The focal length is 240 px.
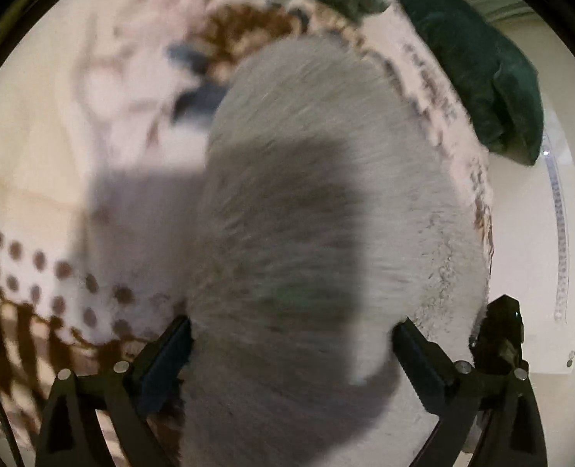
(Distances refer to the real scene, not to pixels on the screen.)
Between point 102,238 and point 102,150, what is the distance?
0.04 meters

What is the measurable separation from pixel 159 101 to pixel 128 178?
4.4 cm

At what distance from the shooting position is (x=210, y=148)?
0.11 meters

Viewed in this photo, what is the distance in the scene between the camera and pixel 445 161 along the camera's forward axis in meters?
0.29

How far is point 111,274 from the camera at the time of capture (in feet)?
0.25

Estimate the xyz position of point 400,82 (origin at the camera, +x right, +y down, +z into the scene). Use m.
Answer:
(0.157, -0.217, 0.255)

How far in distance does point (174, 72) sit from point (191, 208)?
8.1 cm

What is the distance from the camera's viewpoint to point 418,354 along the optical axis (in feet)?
0.25

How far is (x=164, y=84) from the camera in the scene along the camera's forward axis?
0.307ft

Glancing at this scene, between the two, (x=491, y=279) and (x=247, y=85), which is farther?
(x=491, y=279)

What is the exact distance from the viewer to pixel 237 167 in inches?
4.29

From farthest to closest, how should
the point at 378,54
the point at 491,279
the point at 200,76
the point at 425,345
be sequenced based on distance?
the point at 491,279
the point at 378,54
the point at 200,76
the point at 425,345

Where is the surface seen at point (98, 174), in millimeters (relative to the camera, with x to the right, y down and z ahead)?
(-83, -27, 76)

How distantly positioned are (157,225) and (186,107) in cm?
6.2

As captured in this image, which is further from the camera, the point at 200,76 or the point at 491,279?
the point at 491,279

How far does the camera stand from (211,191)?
0.350 feet

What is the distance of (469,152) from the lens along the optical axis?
427 millimetres
